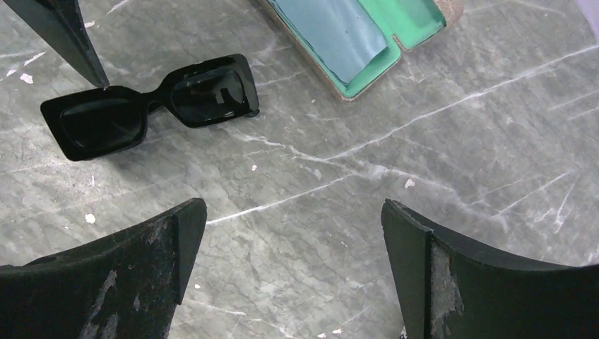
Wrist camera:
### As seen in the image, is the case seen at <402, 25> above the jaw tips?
yes

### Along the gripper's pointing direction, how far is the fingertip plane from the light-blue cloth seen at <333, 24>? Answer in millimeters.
172 mm

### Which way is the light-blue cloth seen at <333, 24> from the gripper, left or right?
right

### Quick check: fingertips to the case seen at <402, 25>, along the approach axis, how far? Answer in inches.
6.5 in

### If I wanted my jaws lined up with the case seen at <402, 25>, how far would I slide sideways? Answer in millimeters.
83 mm to the right

